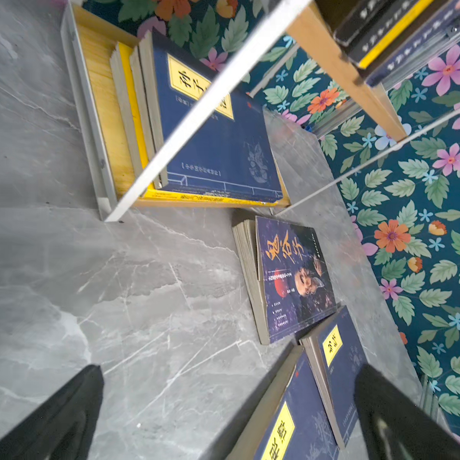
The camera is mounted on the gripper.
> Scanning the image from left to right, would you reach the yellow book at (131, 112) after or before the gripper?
before
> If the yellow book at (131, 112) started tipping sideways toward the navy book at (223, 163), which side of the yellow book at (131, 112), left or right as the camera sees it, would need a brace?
right
